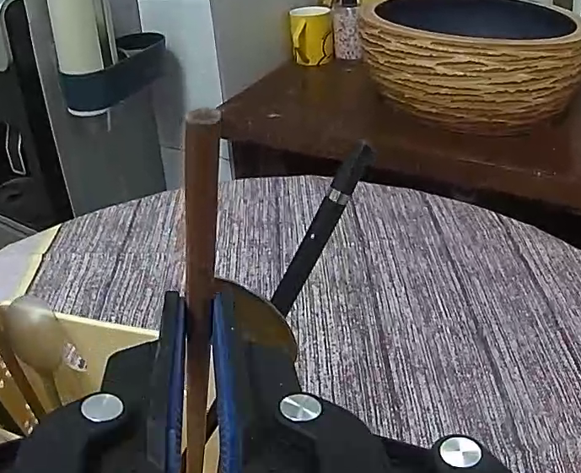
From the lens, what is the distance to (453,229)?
524mm

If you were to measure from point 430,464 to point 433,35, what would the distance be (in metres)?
0.640

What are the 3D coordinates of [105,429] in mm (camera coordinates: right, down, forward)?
(-27, 30, 72)

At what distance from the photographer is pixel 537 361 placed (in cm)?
37.6

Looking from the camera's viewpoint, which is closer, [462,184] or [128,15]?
[462,184]

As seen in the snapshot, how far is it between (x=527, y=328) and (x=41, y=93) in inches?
27.65

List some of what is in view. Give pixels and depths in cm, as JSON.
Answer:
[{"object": "brown wooden chopstick", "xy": [199, 223], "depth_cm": 10.6}]

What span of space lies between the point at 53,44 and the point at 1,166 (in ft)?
1.090

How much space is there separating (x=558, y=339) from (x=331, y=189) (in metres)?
0.315

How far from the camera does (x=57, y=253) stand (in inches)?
19.95

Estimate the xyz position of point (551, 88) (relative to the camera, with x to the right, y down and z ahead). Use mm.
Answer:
(360, -183, 616)

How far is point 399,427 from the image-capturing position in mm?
341

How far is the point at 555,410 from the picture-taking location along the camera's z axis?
0.337 m

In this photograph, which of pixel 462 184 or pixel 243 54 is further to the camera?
pixel 243 54

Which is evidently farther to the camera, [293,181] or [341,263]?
[293,181]

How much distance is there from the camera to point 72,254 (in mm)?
506

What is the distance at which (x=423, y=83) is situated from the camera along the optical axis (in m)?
0.657

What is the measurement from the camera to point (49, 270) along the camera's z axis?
19.10 inches
